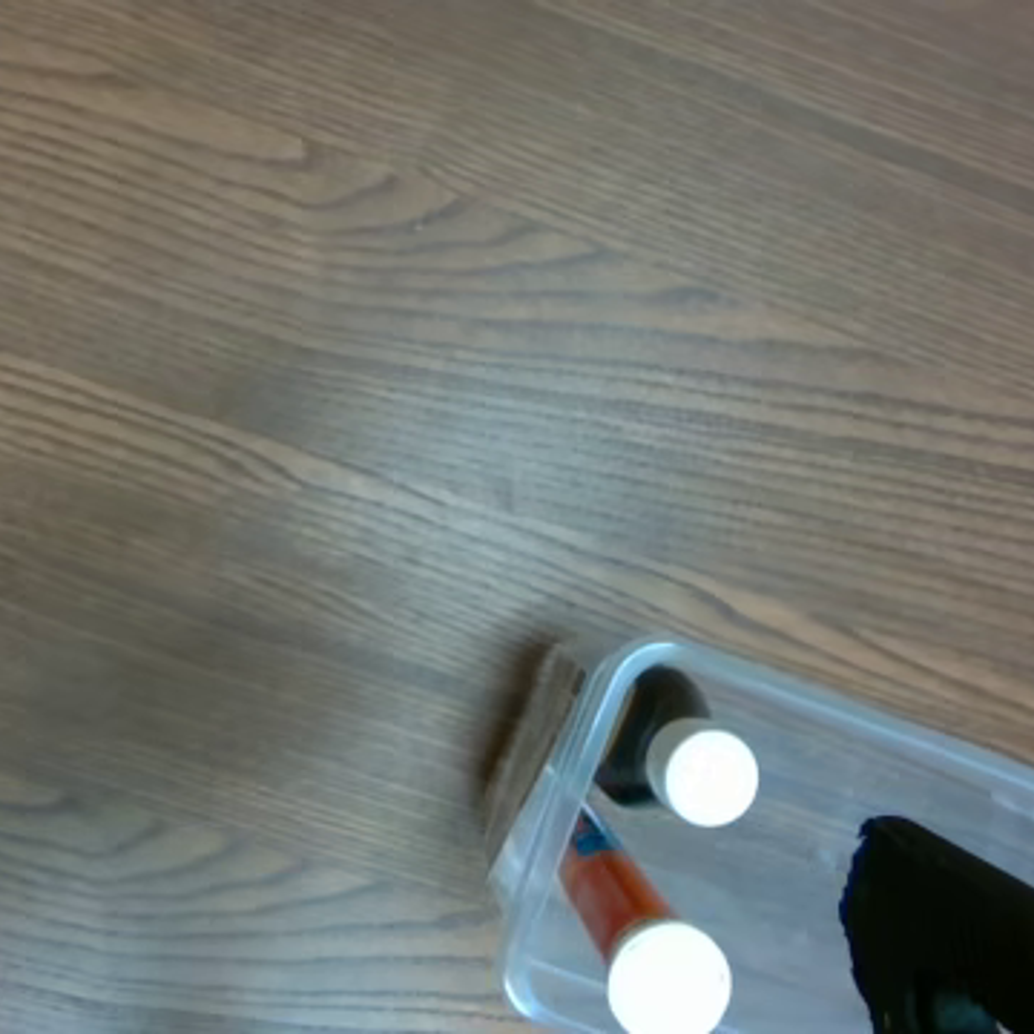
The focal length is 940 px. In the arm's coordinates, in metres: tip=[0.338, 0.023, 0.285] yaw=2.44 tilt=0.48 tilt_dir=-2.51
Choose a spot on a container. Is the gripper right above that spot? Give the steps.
Container: pixel (748, 877)
Going straight down, the gripper lands at: (312, 606)
Gap right in the picture ≈ 0.189 m
Gap up in the picture ≈ -0.119 m
Picture right, in the arm's axes = (cos(yaw), sin(yaw)) = (cos(2.44), sin(2.44)) = (-0.764, 0.645)
Picture up, in the arm's axes = (-sin(yaw), cos(yaw)) = (-0.645, -0.764)
Move = gap right × picture right + gap up × picture up = 0.189 × (-0.764, 0.645) + (-0.119) × (-0.645, -0.764) = (-0.068, 0.213) m
Target = tip + move = (0.338, 0.023) + (-0.068, 0.213) = (0.270, 0.236) m
Length of the move = √((-0.068)² + 0.213²) = 0.224 m
Lined up (within 0.02 m)? 0.224 ≥ 0.02, so no
